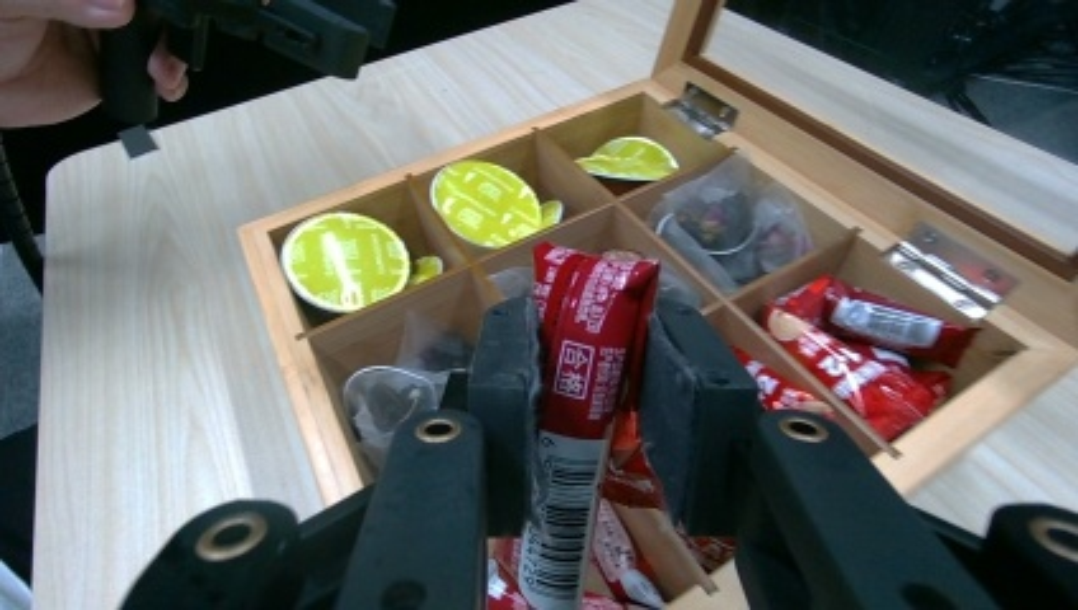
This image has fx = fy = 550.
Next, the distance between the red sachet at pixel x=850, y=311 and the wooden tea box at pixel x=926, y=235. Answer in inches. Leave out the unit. 1.7
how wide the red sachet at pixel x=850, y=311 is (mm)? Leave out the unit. 18
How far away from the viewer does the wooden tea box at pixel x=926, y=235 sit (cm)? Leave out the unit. 21.0
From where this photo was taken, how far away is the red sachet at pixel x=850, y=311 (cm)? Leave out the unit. 20.8
